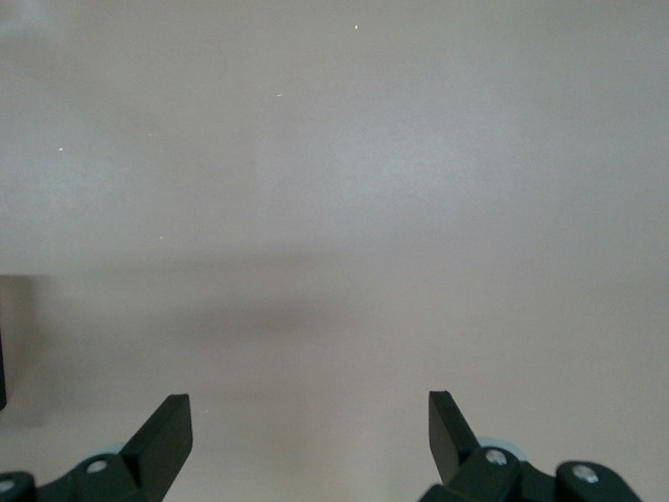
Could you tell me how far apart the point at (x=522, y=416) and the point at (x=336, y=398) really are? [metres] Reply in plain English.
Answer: The distance is about 0.307 m.
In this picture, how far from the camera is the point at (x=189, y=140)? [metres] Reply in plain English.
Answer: About 0.610 m.
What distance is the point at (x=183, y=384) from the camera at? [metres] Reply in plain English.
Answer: Looks like 0.658 m.
